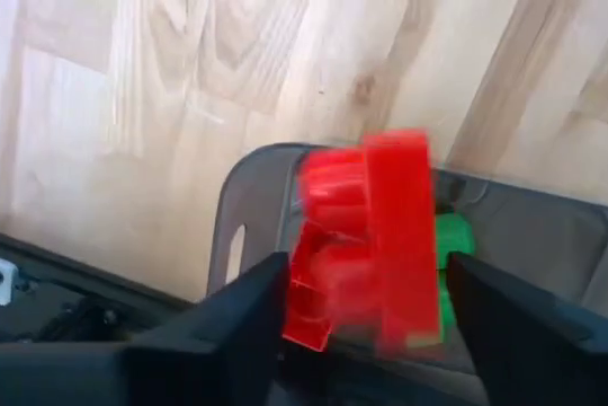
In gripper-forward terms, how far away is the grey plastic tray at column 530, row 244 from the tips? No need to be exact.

9 centimeters

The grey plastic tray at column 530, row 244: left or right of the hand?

right

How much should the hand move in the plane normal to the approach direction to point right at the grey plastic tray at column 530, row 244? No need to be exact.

10 centimeters right, then 3 centimeters down

